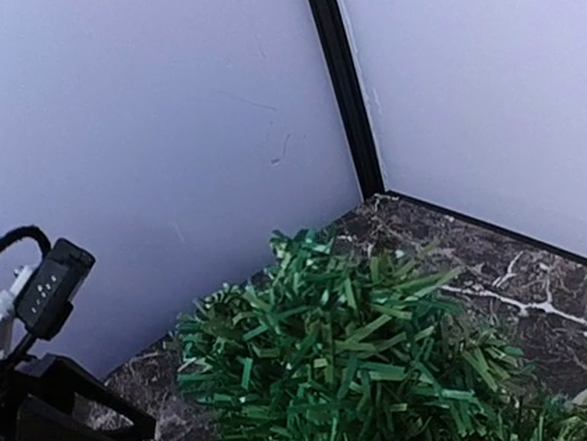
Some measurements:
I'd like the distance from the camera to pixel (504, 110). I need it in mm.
523 mm
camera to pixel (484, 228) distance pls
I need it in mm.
603 mm
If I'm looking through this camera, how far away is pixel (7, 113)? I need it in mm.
479 mm
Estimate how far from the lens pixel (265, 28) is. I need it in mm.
640 mm
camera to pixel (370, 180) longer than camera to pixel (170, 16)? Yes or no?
yes
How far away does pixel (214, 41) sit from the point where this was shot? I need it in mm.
603 mm
